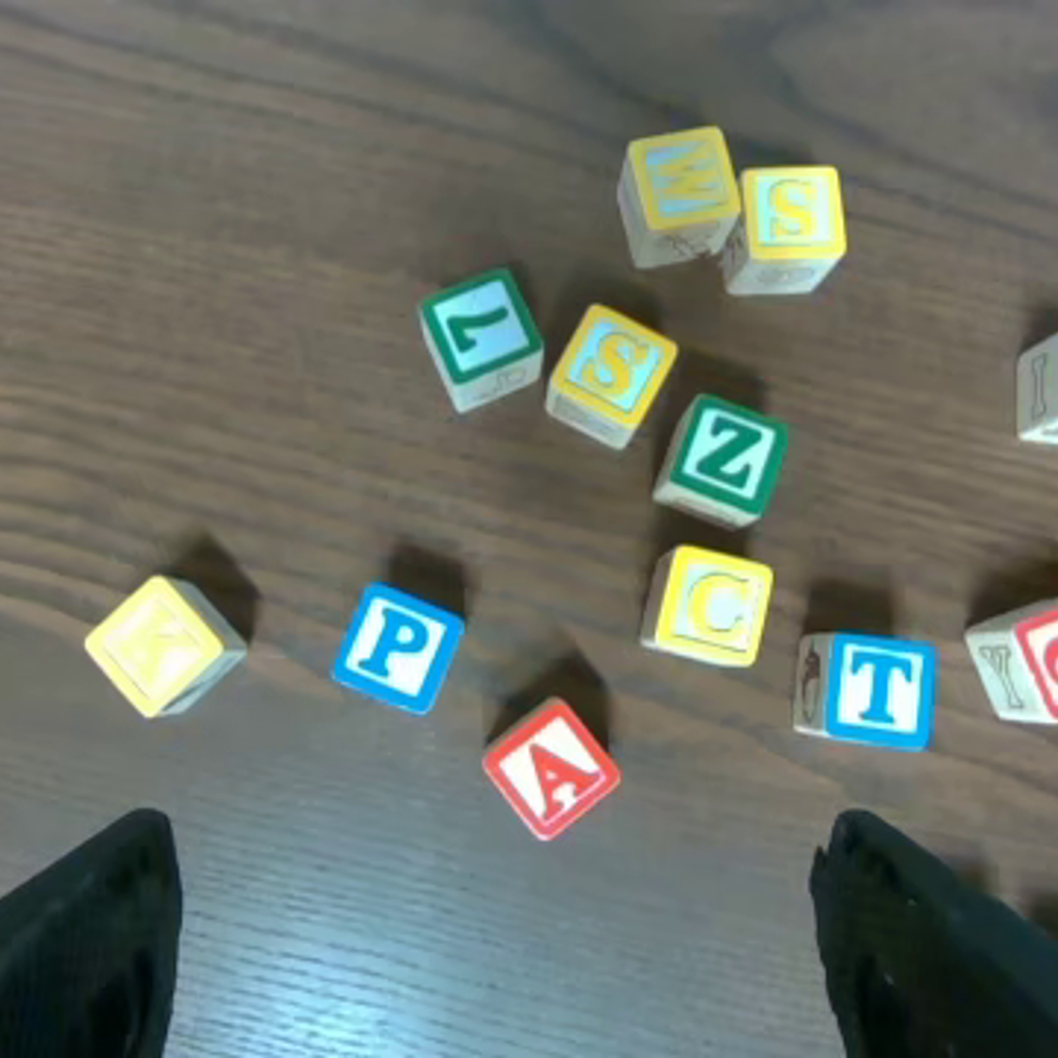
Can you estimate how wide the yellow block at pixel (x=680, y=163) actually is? 29 mm.
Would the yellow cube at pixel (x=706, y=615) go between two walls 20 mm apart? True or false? False.
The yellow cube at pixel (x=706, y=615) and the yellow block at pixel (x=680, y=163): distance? 140 mm.
